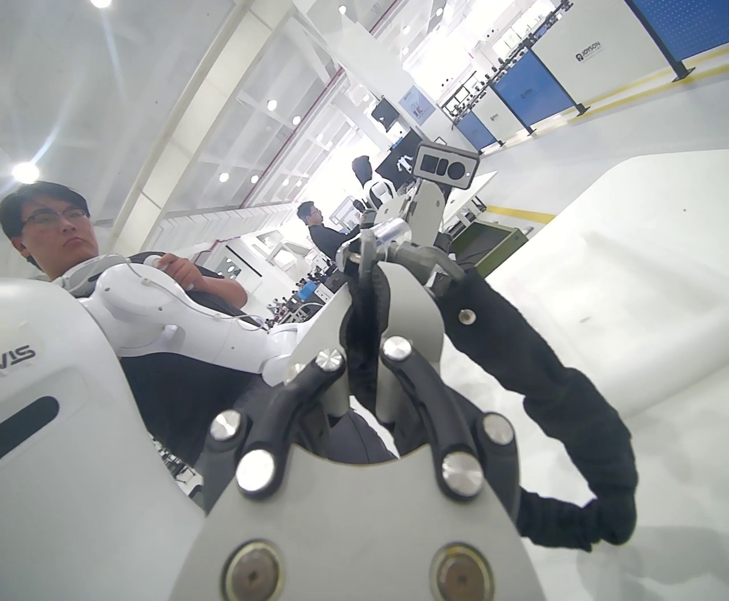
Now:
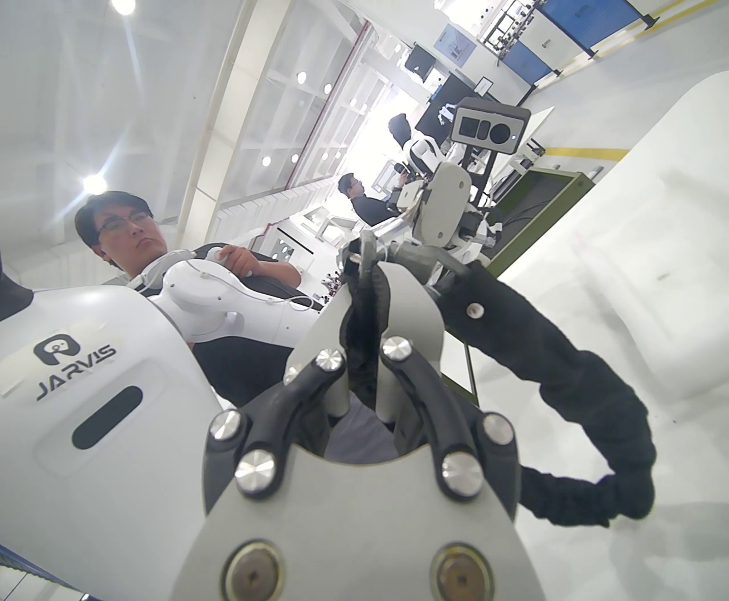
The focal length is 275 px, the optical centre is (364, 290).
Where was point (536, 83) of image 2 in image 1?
[483, 149]
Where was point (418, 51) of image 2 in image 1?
[384, 104]
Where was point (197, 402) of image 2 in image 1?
[122, 423]
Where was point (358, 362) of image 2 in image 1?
moved
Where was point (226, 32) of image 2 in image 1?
[203, 47]
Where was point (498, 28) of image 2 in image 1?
[454, 97]
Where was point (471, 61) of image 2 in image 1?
[429, 122]
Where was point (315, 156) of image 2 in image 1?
[276, 180]
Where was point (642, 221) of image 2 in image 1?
[567, 272]
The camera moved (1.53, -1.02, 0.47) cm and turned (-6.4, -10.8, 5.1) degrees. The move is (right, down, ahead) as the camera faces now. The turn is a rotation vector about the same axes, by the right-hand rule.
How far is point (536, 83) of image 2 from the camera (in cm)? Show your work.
Match in image 1: (483, 149)
Lens distortion: too large to triangulate
Estimated depth ≈ 507.2 cm
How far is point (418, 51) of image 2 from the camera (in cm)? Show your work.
Match in image 1: (384, 104)
Lens distortion: too large to triangulate
Estimated depth ≈ 481.1 cm
